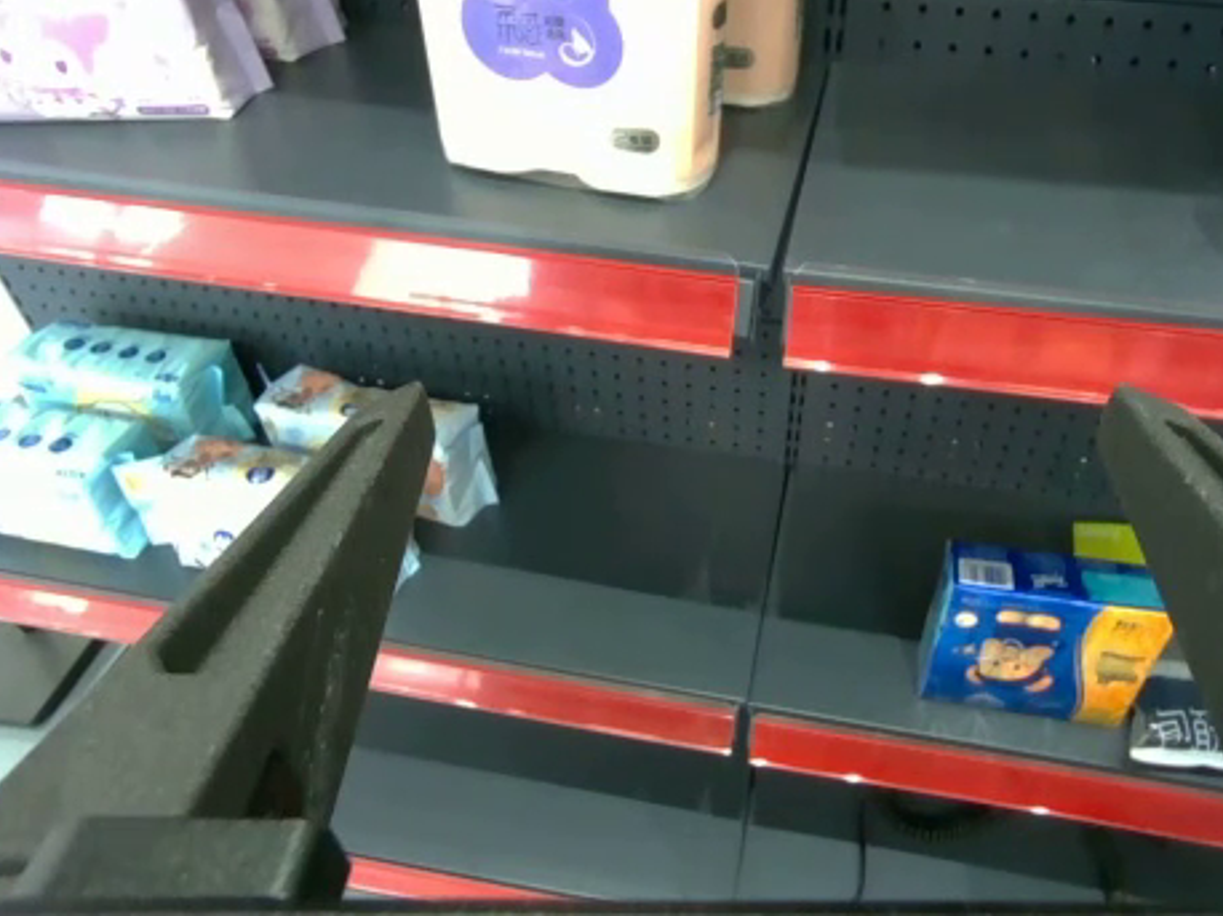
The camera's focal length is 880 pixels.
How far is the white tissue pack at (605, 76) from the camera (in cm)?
45.1
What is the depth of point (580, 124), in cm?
43.8
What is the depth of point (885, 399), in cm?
80.0
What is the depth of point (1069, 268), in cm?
41.8
